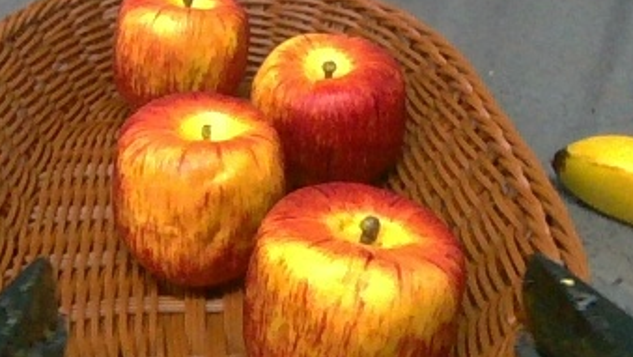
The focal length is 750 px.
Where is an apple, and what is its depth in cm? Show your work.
Pixel: (353, 281)
Edge pixels: (245, 279), (457, 332)
Apparent size = sqrt((457 - 245)**2 + (332 - 279)**2) = 219 px
Physical size ~ 6.3 cm
Depth = focal length * physical size / apparent size = 750 * 6.3 / 219 = 21.6 cm
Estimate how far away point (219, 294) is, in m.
0.288
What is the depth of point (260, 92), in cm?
32.8
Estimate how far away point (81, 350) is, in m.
0.263
